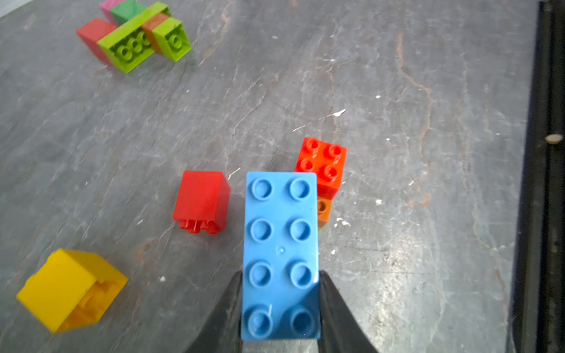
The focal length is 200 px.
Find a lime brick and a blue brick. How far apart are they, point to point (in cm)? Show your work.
Lime brick: pixel (169, 33), depth ~ 24.4 cm
Blue brick: pixel (281, 306), depth ~ 7.7 cm
Difference in the image plane ~ 25.5 cm
Depth difference = 24.4 - 7.7 = 16.7 cm
Distance = sqrt(difference in the image plane**2 + depth difference**2) = sqrt(25.5**2 + 16.7**2) = 30.5 cm
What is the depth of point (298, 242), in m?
0.080
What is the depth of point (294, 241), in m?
0.082
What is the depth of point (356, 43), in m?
0.279
